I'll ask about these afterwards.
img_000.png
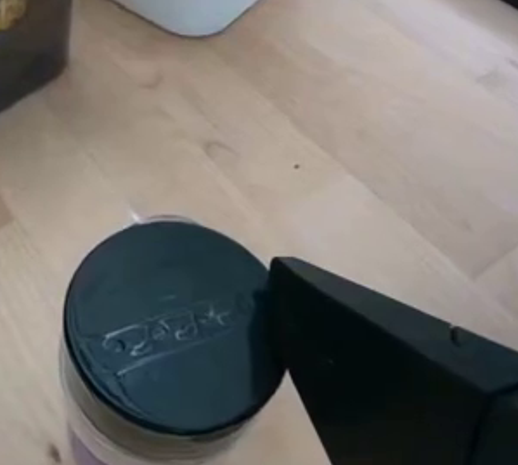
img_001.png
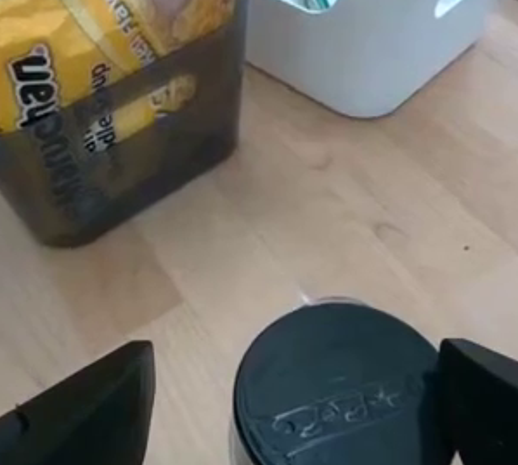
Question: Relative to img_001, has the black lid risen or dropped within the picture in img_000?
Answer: risen

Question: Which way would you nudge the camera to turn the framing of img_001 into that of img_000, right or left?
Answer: right

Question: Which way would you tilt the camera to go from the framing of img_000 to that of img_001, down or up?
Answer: up

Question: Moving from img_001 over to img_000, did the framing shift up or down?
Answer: down

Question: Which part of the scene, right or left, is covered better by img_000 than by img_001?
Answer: right

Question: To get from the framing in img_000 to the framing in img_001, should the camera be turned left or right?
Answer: left

